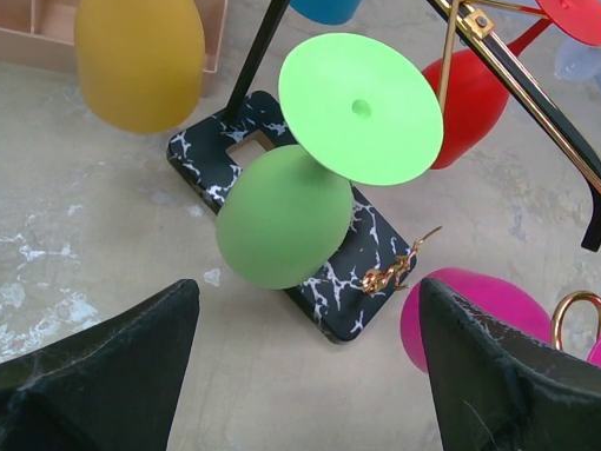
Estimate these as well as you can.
By how much does the camera's distance to the surface at (x=388, y=158) exceed its distance to the surface at (x=515, y=339), in metres? Digits only.
0.093
Quick one: depth of the surface at (x=323, y=396), in metres? Digits only.
0.429
depth of the surface at (x=182, y=296)
(in metres) Digits only.
0.134
